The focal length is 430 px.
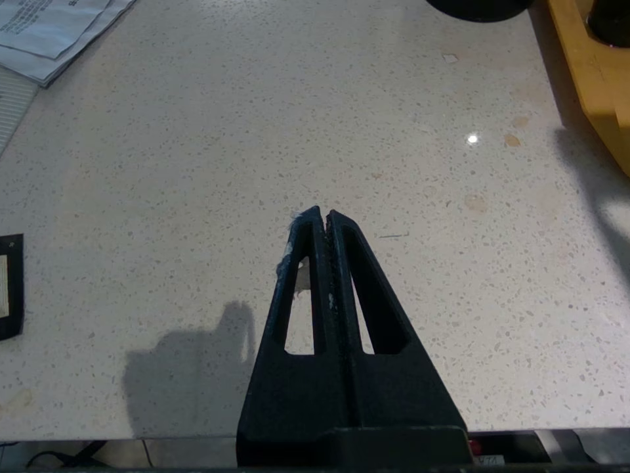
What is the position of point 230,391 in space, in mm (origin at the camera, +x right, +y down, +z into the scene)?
(-63, 114, 305)

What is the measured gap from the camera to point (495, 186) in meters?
0.385

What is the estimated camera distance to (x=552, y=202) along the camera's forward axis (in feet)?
1.249

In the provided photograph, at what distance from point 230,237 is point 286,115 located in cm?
13.7

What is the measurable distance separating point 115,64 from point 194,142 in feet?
0.452

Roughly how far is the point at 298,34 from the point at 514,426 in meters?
0.412

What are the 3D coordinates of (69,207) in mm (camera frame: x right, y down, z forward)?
(-218, -25, 360)

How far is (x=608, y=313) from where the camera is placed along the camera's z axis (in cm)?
34.3

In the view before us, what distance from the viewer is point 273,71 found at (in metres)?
0.432

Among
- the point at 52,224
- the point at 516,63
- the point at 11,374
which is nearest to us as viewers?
the point at 11,374

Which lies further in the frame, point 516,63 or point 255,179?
point 516,63

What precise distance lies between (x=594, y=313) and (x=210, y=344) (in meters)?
0.298

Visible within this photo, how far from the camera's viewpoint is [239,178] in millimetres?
377

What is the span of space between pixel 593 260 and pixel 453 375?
15.6 cm

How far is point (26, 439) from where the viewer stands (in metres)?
0.286

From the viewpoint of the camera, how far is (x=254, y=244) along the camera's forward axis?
1.154ft

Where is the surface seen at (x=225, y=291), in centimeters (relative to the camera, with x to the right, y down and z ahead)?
(-7.2, 4.4, 33.4)

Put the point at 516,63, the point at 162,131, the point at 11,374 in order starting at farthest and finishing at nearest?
the point at 516,63 > the point at 162,131 > the point at 11,374

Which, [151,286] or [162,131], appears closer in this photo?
[151,286]

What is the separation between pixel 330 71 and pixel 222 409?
33.3cm

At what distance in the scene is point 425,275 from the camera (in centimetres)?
34.7

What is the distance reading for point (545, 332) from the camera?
334mm

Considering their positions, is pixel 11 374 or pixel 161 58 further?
pixel 161 58
